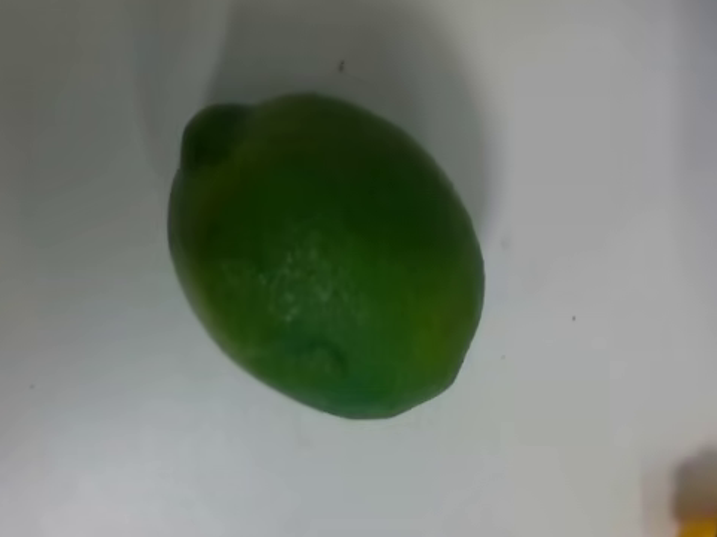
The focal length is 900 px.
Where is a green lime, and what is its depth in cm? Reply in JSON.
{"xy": [328, 258], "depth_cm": 16.1}
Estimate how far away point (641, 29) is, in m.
0.201
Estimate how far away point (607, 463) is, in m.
0.237
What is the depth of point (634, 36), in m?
0.202
